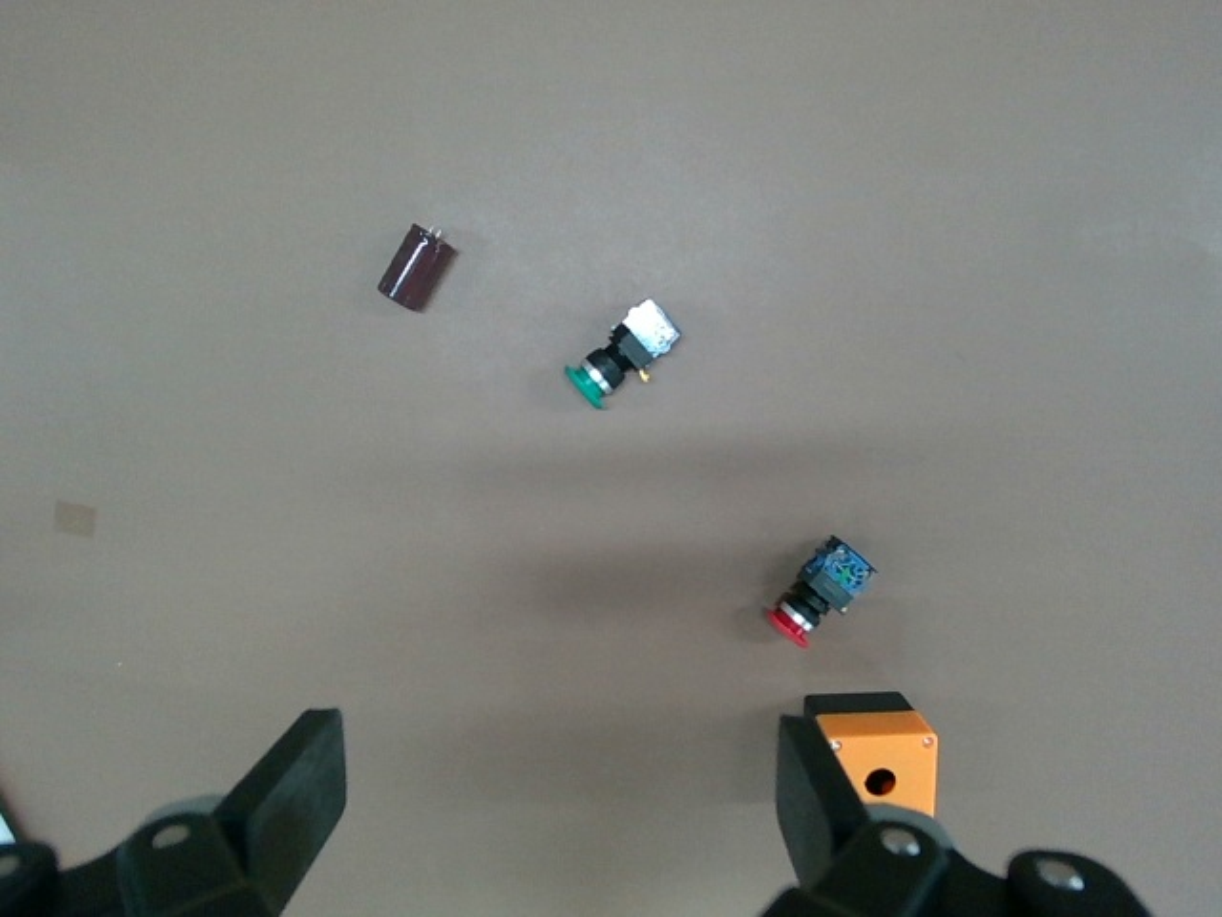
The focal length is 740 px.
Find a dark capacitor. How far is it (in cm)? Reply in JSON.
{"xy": [422, 258], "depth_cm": 49.0}
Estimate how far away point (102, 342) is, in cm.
52.3
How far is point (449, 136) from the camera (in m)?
0.500
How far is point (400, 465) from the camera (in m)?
0.537
